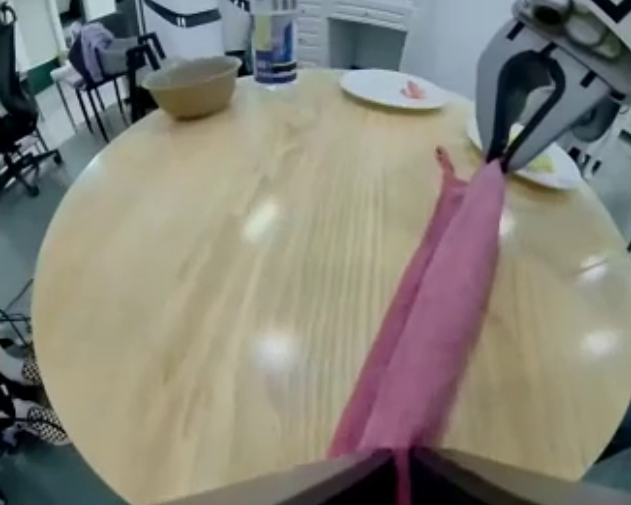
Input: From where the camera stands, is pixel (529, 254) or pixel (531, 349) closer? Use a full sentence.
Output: Looking at pixel (529, 254) and pixel (531, 349), the camera sits closer to pixel (531, 349).
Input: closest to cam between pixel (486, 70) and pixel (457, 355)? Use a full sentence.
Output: Looking at pixel (486, 70) and pixel (457, 355), what sits nearer the lens is pixel (457, 355).
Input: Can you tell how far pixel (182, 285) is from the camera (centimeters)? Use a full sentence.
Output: The z-distance from the camera to pixel (182, 285) is 19.5 cm.
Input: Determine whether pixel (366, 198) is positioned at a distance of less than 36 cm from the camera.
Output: yep
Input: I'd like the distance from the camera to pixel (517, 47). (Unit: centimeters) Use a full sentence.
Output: Pixel (517, 47) is at a depth of 16.6 cm.
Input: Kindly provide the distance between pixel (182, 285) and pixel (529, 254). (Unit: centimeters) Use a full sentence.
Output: From pixel (182, 285) to pixel (529, 254) it is 26.3 cm.
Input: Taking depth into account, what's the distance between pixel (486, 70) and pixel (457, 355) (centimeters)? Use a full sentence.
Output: The direct distance between pixel (486, 70) and pixel (457, 355) works out to 21.6 cm.
